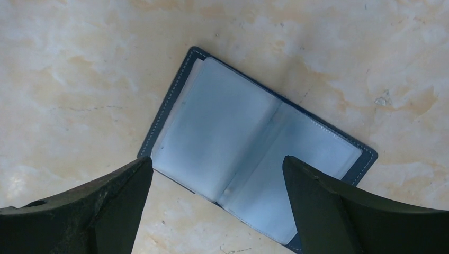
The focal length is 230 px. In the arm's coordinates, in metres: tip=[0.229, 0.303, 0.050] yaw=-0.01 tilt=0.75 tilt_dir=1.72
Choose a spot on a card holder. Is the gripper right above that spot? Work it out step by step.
Card holder: at (228, 126)
Going straight down, the gripper lands at: (223, 152)
Error right in the image ≈ 0.004 m
Error up in the image ≈ 0.019 m
Image right, in the arm's axes = (cos(yaw), sin(yaw)) = (cos(-0.01), sin(-0.01)) = (1.000, -0.010)
Image up, in the arm's axes = (-sin(yaw), cos(yaw)) = (0.010, 1.000)
Move = error right × image right + error up × image up = 0.004 × (1.000, -0.010) + 0.019 × (0.010, 1.000) = (0.004, 0.019) m
Goal = tip + move = (0.229, 0.303) + (0.004, 0.019) = (0.233, 0.322) m
Length of the move = √(0.004² + 0.019²) = 0.019 m
Lined up (within 0.02 m)? 0.019 < 0.02, so yes
